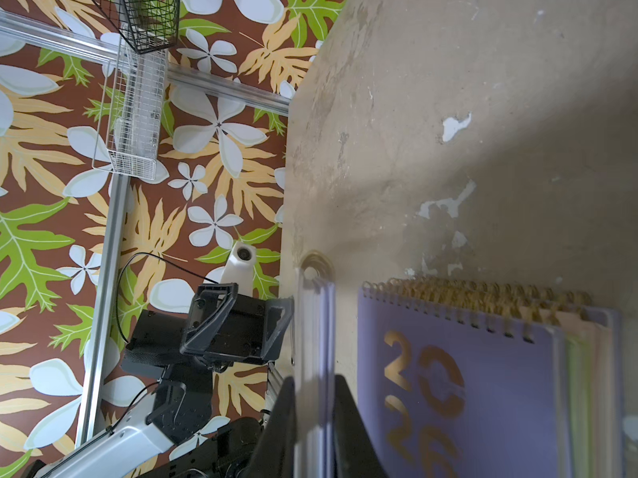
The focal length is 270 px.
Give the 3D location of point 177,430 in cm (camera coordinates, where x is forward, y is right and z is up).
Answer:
(37.1, -19.9, -25.1)

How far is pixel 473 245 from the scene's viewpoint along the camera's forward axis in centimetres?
22.5

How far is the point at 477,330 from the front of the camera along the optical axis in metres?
0.144

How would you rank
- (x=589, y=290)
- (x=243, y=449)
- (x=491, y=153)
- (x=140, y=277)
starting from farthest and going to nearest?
(x=140, y=277), (x=243, y=449), (x=491, y=153), (x=589, y=290)

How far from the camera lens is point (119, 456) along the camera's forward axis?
35.6 centimetres

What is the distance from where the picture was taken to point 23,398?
1.808 feet

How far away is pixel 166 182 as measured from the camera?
2.315 ft

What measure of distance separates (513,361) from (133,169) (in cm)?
76.7

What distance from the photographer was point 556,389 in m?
0.116

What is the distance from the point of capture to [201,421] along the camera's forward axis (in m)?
0.383

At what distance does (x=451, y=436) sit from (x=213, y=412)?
0.731 metres

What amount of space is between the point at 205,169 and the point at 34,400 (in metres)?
0.614

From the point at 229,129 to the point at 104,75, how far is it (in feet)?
1.049

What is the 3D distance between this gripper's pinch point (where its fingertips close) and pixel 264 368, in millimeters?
756

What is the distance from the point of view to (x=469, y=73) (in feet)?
0.792

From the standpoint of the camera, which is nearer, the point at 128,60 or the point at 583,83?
the point at 583,83

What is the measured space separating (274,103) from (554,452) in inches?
35.00

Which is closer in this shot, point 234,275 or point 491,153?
point 491,153

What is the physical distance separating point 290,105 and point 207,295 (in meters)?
0.644

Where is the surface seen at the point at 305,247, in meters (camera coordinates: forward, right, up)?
(0.580, -0.030, -0.017)

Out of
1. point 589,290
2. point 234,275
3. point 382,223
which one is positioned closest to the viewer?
point 589,290

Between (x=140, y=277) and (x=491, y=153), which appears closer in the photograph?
(x=491, y=153)

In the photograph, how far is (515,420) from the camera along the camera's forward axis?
0.127 m

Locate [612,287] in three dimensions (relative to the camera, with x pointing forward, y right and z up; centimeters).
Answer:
(14.9, 15.9, -2.4)

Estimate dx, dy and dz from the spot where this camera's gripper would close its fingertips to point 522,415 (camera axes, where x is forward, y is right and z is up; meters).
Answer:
(0.029, 0.095, -0.024)

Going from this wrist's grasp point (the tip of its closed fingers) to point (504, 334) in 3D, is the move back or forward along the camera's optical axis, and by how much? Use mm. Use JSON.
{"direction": "forward", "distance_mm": 37}

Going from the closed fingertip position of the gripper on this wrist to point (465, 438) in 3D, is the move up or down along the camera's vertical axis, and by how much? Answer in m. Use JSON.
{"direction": "down", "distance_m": 0.050}
